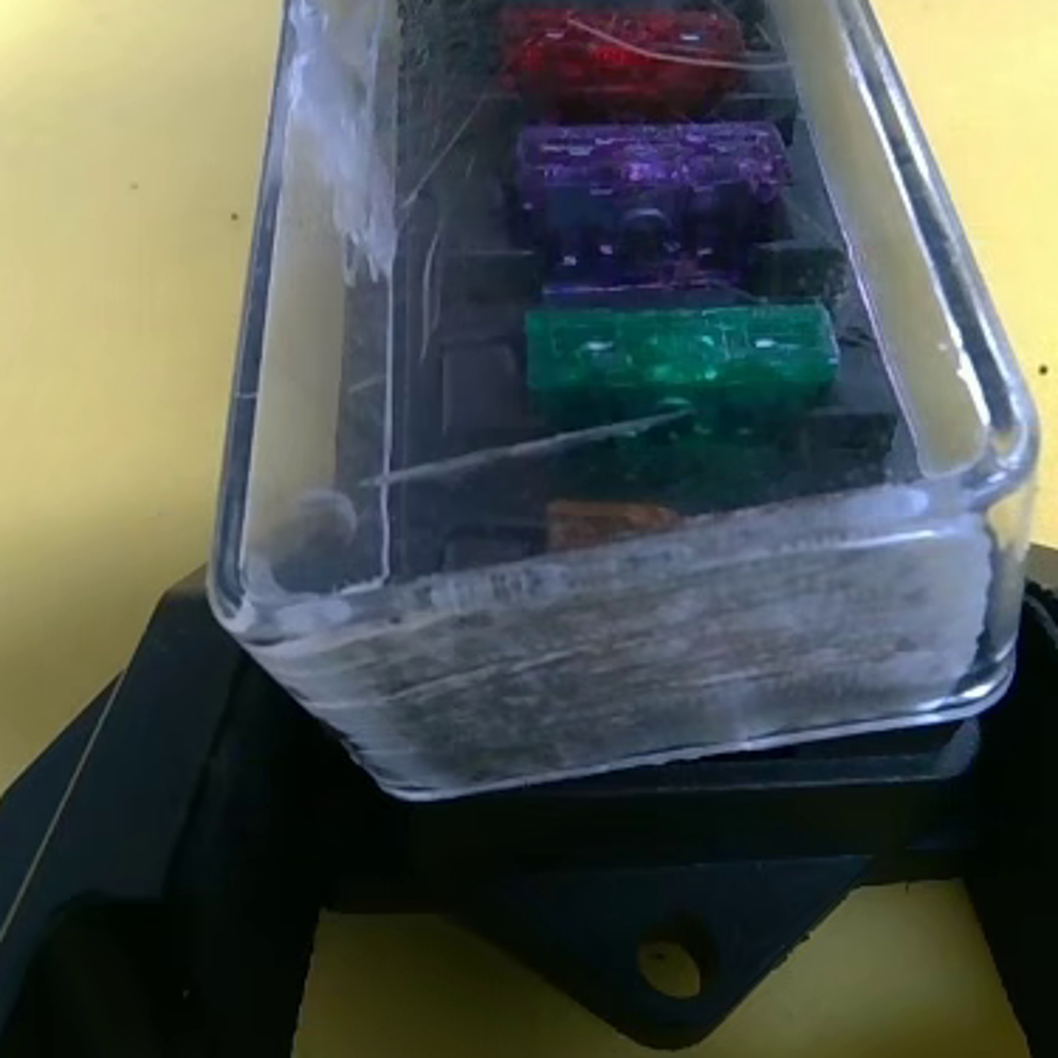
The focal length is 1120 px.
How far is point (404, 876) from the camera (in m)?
0.075
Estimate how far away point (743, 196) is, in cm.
8.1
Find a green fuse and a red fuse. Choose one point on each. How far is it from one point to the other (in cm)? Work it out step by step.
Green fuse: pixel (732, 365), depth ~ 6.6 cm
Red fuse: pixel (588, 63), depth ~ 9.5 cm
Gap in the image plane ~ 2.9 cm
Depth gap = 9.5 - 6.6 = 2.9 cm
Total distance = sqrt(gap in the image plane**2 + depth gap**2) = sqrt(2.9**2 + 2.9**2) = 4.1 cm
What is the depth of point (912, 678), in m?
0.064
